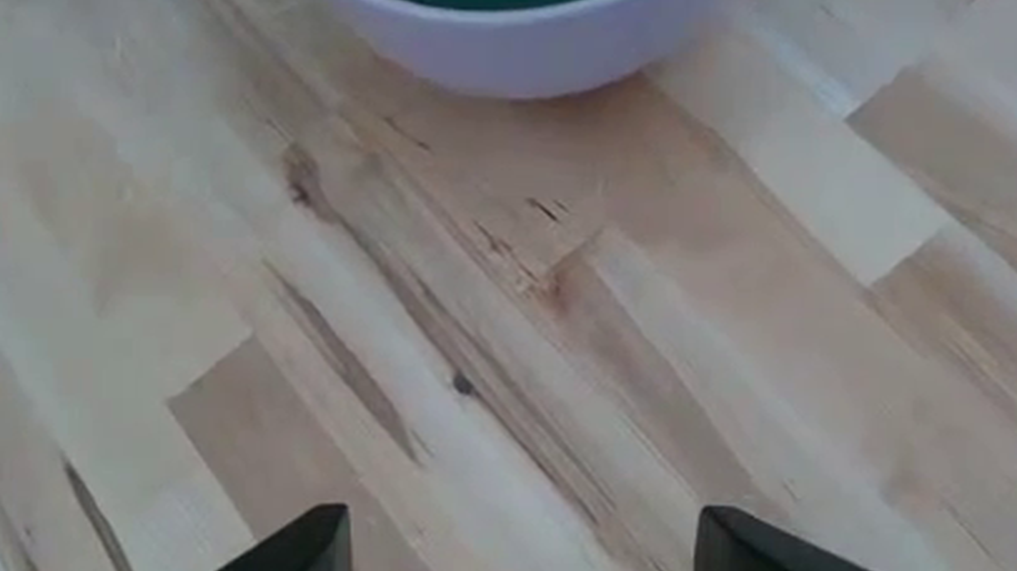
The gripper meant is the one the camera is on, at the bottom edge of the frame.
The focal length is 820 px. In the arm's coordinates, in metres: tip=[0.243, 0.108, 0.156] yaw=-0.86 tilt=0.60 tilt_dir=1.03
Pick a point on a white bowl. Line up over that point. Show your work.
White bowl: pixel (539, 53)
Spot straight below the gripper: (591, 567)
Error right in the picture ≈ -0.007 m
Error up in the picture ≈ 0.148 m
Picture right, in the arm's axes = (cos(yaw), sin(yaw)) = (cos(-0.86), sin(-0.86)) = (0.652, -0.758)
Picture up, in the arm's axes = (-sin(yaw), cos(yaw)) = (0.758, 0.652)
Move = error right × picture right + error up × picture up = -0.007 × (0.652, -0.758) + 0.148 × (0.758, 0.652) = (0.108, 0.102) m
Goal = tip + move = (0.243, 0.108) + (0.108, 0.102) = (0.351, 0.210) m
Length of the move = √(0.108² + 0.102²) = 0.149 m
Lined up already (within 0.02 m)? 0.149 ≥ 0.02, so no
